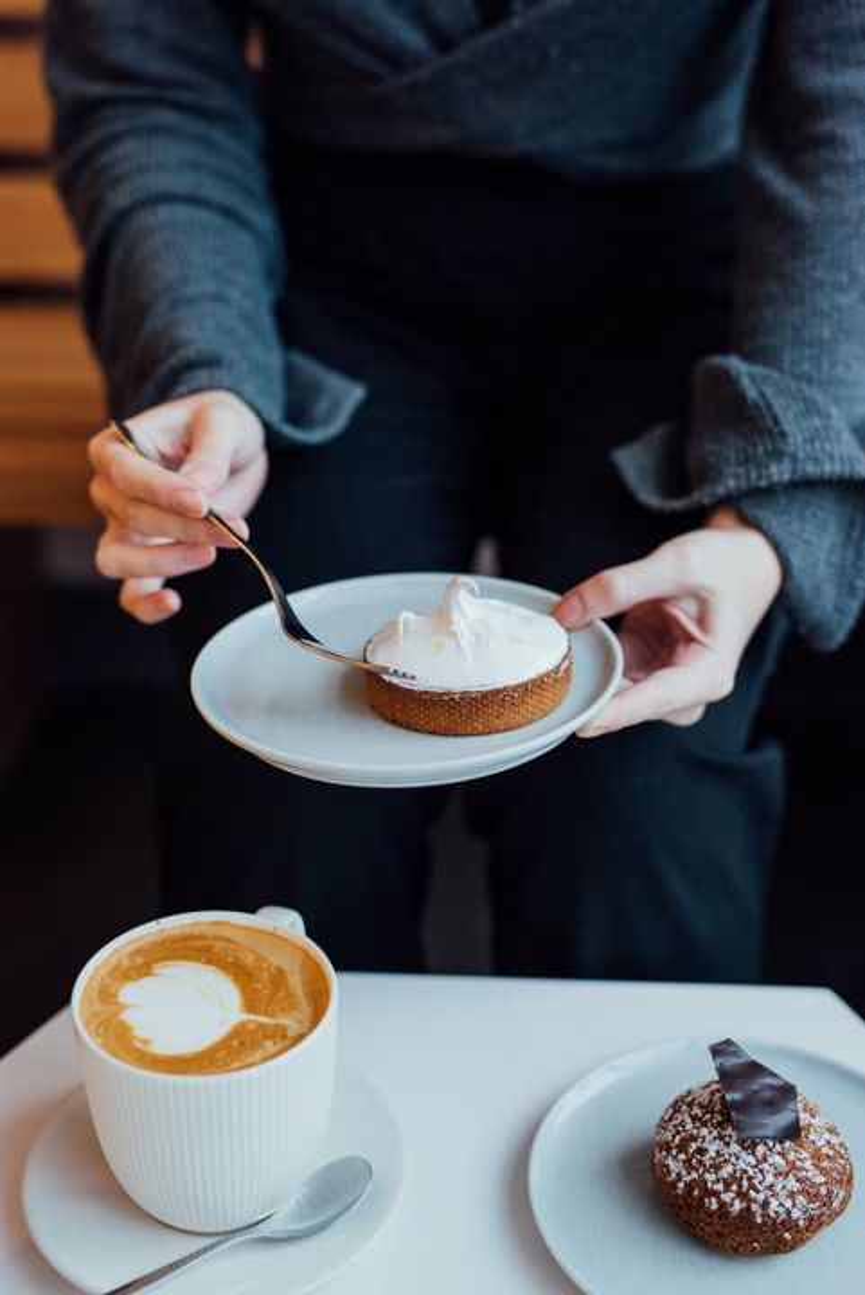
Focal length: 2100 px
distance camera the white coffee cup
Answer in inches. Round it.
It's about 27 in away.
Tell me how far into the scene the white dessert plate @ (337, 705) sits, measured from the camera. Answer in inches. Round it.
Approximately 32 in.
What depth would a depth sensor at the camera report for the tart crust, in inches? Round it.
The depth is 31 in.
